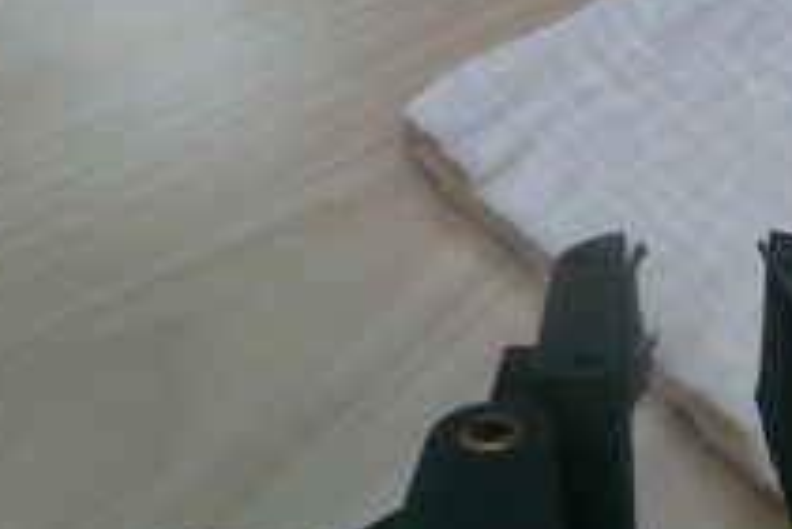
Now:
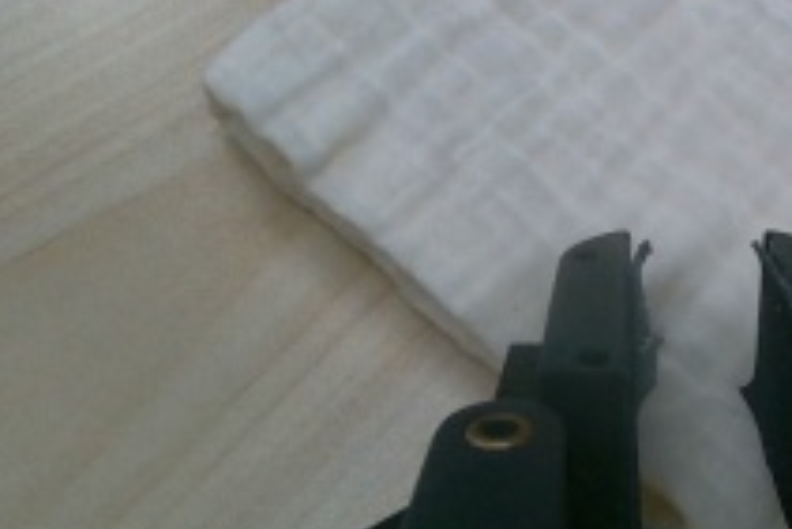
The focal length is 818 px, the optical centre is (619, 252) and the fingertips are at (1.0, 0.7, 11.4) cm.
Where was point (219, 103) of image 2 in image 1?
[415, 131]
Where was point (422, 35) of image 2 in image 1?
[558, 96]
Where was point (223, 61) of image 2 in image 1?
[418, 102]
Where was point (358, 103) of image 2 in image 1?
[513, 138]
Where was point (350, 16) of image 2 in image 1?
[508, 79]
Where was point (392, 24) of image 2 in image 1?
[537, 86]
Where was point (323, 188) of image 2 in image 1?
[488, 195]
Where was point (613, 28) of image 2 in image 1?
[695, 101]
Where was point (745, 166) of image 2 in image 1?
[790, 204]
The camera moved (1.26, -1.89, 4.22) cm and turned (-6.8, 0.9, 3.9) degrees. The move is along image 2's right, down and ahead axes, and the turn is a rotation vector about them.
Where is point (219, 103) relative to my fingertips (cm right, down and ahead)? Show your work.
Match in image 1: (415, 131)
Lens distortion: small
Corrected for the turn = (415, 131) rotated by (6.8, -0.9, -3.9) degrees = (385, 44)
Shift in x = 385 - 219 = 166 px
Pixels from centre = 385 - 619 = -234 px
Depth = (focal length × move right - pixels from centre × move ahead) / shift = (818 × 1.26 - (-234) × 4.22) / 166 = (1030.68 - (-987.48)) / 166 = 2018.16 / 166 = 12.2 cm
Right of the camera = (x - centre x) × depth / focal length = (219 - 619) × 12.2 / 818 = -6.0 cm
Down from the camera = (y - centre y) × depth / focal length = (103 - 252) × 12.2 / 818 = -2.2 cm
Offset = (right, down, depth) - fingertips = (-6.0, -2.2, 12.2) - (1.0, 0.7, 11.4) = (-7.0, -2.9, 0.8) cm
Between the fingers? no
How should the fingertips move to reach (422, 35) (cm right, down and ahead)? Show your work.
Match in image 1: (558, 96)
Lens distortion: small
Corrected for the turn = (558, 96) rotated by (6.8, -0.9, -3.9) degrees = (529, -2)
Shift in x = 529 - 422 = 107 px
Pixels from centre = 529 - 619 = -90 px
Depth = (focal length × move right - pixels from centre × move ahead) / shift = (818 × 1.26 - (-90) × 4.22) / 107 = (1030.68 - (-379.8)) / 107 = 1410.48 / 107 = 13.2 cm
Right of the camera = (x - centre x) × depth / focal length = (422 - 619) × 13.2 / 818 = -3.2 cm
Down from the camera = (y - centre y) × depth / focal length = (35 - 252) × 13.2 / 818 = -3.5 cm
Offset = (right, down, depth) - fingertips = (-3.2, -3.5, 13.2) - (1.0, 0.7, 11.4) = (-4.2, -4.2, 1.8) cm
Between the fingers? no
